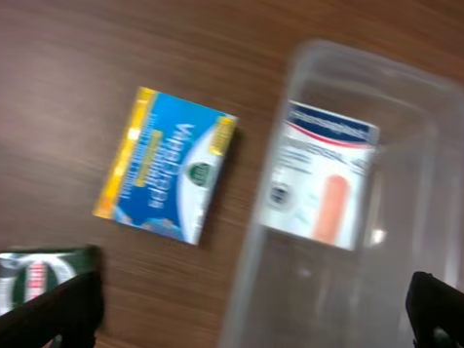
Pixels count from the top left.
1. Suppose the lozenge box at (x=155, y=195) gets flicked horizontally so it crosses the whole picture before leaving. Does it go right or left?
right
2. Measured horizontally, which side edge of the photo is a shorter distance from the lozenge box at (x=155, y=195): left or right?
left
